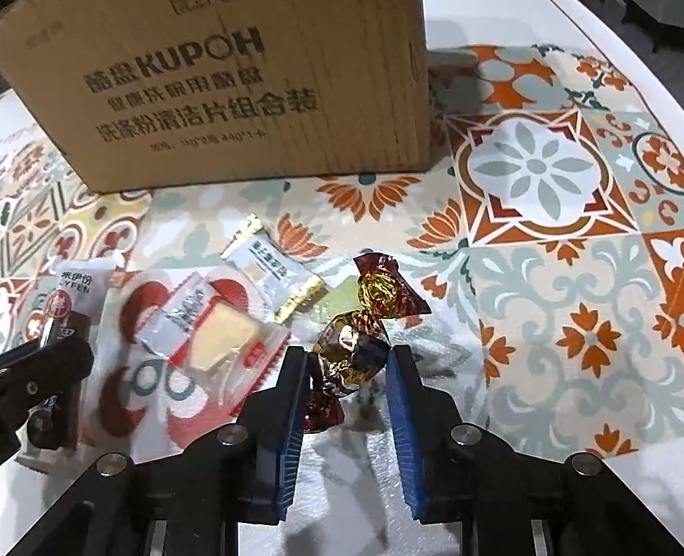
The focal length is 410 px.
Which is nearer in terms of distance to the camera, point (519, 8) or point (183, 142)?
point (183, 142)

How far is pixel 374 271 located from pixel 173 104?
0.447 ft

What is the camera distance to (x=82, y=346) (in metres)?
0.14

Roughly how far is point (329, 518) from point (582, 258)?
0.15 metres

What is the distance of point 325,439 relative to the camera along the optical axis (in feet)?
0.47

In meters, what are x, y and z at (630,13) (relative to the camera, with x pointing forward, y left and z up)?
(1.464, -1.604, 1.426)

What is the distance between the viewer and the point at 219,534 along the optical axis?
52mm

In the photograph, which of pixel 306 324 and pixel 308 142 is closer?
pixel 306 324

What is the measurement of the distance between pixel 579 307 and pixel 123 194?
276mm

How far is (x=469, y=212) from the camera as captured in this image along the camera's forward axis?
0.604 feet

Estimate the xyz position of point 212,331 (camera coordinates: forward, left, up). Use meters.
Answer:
(0.166, 0.054, -0.023)

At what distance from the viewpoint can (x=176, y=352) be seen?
165 millimetres

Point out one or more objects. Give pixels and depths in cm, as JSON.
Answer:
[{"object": "cardboard box", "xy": [236, 58], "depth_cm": 14.9}, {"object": "tabletop", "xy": [573, 203], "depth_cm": 17.5}, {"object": "loose gold-and-red wrapped candy", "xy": [385, 292], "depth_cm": 11.5}]

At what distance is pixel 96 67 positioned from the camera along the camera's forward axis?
0.15 m

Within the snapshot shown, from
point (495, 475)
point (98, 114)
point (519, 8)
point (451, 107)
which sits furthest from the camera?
point (519, 8)

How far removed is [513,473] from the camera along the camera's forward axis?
0.07 m

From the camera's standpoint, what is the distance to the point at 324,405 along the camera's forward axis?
118 millimetres

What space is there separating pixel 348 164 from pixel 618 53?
0.25 m
